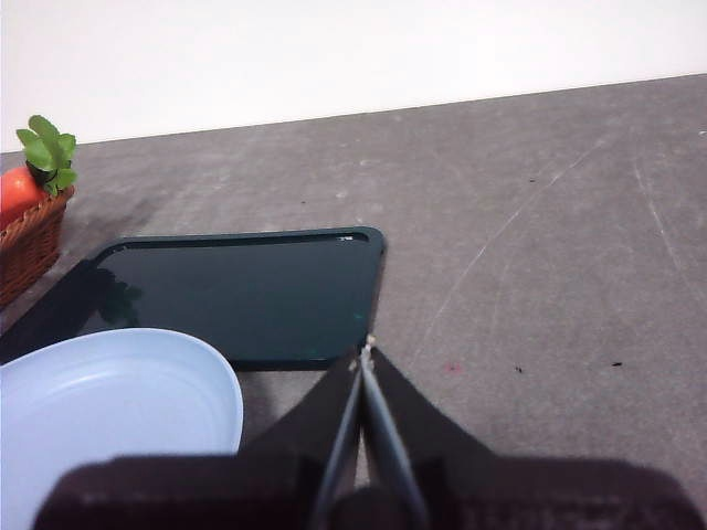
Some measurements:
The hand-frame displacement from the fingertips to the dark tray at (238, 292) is 3.7 in left, 3.4 in down and 9.5 in forward.
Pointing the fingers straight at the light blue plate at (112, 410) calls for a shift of 5.9 in left and 4.7 in down.
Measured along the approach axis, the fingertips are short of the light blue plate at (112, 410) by 5.7 in.
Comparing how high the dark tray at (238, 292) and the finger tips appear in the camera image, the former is higher.
